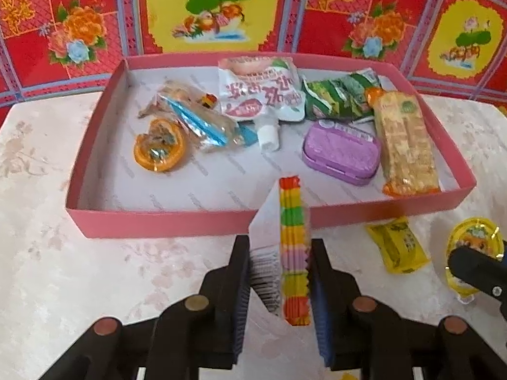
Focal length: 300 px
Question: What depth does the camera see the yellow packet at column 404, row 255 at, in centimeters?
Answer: around 16.5 cm

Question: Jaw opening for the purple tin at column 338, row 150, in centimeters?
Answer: around 5.8 cm

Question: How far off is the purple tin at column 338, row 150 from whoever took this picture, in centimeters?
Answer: around 21.4 cm

